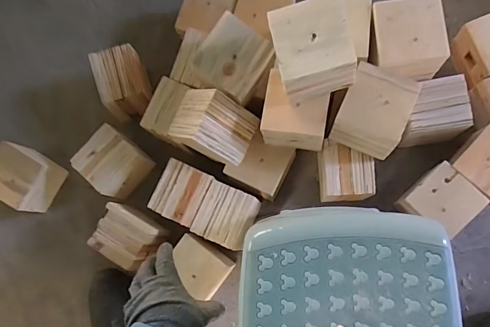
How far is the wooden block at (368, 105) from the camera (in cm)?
55.9
